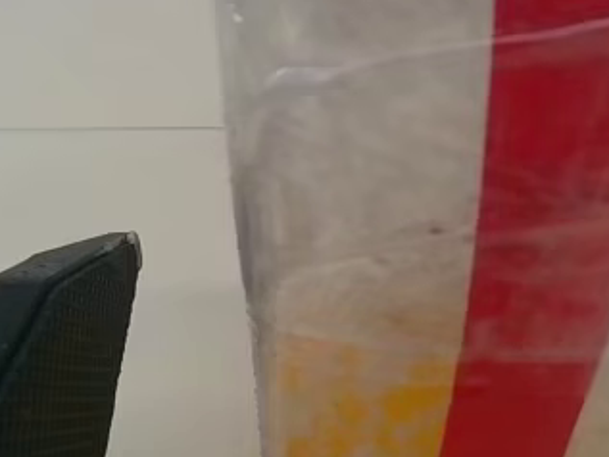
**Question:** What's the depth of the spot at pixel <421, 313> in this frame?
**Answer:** 63 mm or so.

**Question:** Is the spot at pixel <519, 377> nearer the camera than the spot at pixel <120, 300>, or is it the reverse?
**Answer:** It's the spot at pixel <519, 377>.

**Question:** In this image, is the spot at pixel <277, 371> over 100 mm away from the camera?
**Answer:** no

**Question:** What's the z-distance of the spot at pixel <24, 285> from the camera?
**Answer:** That's 76 mm.

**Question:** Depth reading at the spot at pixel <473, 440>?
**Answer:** About 68 mm.

